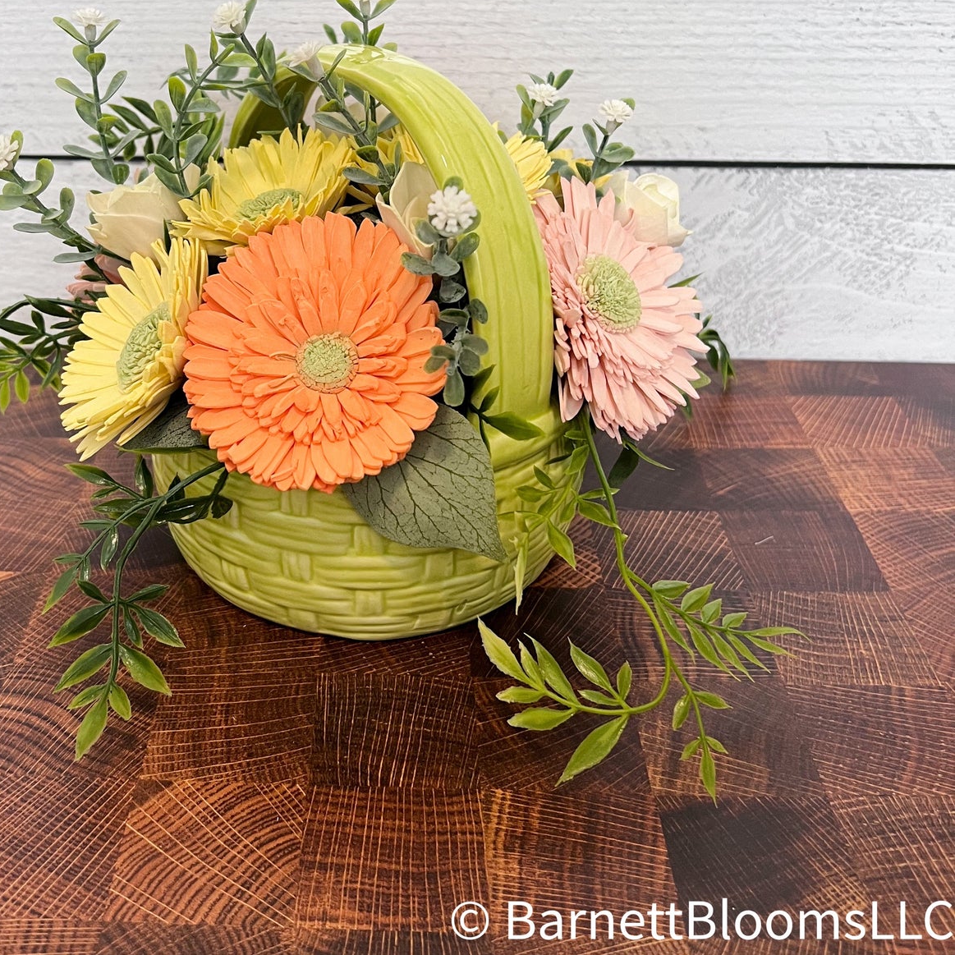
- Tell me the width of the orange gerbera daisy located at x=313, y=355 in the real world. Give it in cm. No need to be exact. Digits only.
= 8
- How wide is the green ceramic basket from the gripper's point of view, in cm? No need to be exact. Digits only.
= 12
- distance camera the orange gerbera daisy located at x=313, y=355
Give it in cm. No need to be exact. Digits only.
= 44
